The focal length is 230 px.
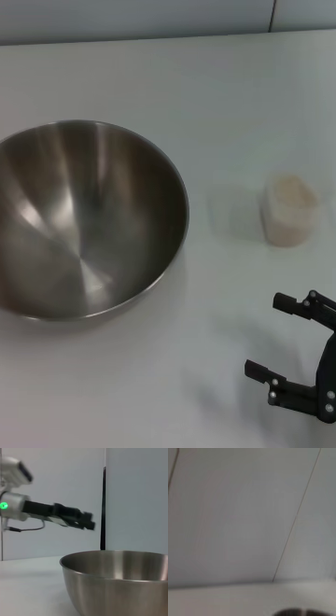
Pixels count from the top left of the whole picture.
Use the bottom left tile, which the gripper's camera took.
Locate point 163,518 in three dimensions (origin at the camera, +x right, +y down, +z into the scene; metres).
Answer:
(0.251, -0.042, 0.737)

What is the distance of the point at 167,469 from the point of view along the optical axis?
71.1cm

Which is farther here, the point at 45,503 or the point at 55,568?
the point at 45,503

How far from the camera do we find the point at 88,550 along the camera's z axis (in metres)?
1.001

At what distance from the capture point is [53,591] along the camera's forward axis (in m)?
0.498

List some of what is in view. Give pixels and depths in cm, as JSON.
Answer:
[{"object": "bowl", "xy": [129, 588], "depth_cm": 26.8}]

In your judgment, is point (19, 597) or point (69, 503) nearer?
point (19, 597)

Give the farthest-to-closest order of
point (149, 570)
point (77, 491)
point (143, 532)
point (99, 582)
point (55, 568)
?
point (77, 491)
point (143, 532)
point (55, 568)
point (149, 570)
point (99, 582)

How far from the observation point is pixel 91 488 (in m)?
0.958

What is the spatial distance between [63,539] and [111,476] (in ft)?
1.058

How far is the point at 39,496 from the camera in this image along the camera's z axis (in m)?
0.844

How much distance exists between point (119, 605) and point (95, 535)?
0.728 m

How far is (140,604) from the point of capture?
10.68 inches

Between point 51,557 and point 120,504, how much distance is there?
1.107 ft

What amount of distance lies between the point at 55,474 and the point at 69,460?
0.080m

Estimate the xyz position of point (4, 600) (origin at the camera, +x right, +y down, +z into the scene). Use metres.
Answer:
(-0.149, 0.128, 0.445)

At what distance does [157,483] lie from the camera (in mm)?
749

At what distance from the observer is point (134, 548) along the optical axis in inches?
34.10
